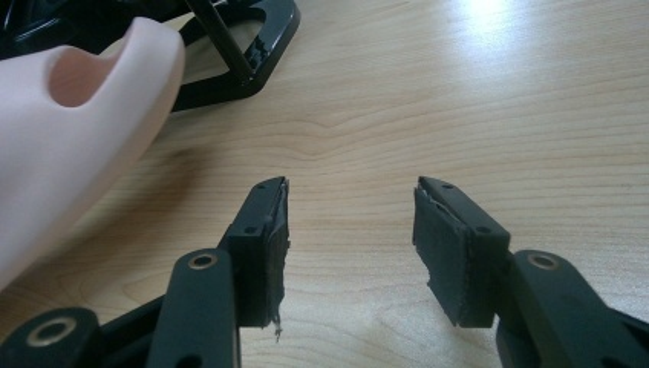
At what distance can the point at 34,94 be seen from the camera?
159mm

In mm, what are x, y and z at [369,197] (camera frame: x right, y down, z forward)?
(23, 7, 171)

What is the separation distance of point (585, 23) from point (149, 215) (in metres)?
0.304

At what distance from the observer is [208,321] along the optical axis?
56 mm

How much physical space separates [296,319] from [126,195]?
0.194m

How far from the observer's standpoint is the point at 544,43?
198 millimetres

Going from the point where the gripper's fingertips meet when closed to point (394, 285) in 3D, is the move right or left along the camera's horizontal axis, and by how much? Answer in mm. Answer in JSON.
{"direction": "right", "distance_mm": 20}

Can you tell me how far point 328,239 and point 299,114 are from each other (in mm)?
115

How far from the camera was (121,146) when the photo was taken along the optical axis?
0.169m

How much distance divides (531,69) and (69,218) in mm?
262

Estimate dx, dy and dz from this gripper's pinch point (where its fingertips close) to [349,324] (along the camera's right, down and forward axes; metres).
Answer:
(0.002, 0.050, 0.022)

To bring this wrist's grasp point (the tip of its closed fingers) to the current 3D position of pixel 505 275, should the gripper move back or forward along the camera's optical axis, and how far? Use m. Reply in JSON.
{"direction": "back", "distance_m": 0.047}

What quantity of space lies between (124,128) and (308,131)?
10.8cm

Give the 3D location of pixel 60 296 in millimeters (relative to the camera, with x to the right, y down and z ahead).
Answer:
(-169, 72, 212)

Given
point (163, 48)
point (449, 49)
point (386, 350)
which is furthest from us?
point (449, 49)

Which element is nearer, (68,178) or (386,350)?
(386,350)

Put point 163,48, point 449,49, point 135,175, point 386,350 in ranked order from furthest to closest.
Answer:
point 135,175, point 449,49, point 163,48, point 386,350

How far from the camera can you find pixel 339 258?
0.508ft

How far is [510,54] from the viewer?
0.202 meters

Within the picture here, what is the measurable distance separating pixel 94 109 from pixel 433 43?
0.218m

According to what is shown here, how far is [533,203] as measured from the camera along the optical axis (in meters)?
0.138

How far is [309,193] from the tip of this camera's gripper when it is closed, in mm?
78

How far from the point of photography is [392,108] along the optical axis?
21.0 centimetres

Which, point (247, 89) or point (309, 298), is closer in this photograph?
point (309, 298)

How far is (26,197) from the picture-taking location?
157 mm

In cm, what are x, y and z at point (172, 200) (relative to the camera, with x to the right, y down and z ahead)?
(-10.7, 1.2, 23.5)

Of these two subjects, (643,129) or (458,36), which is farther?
(458,36)
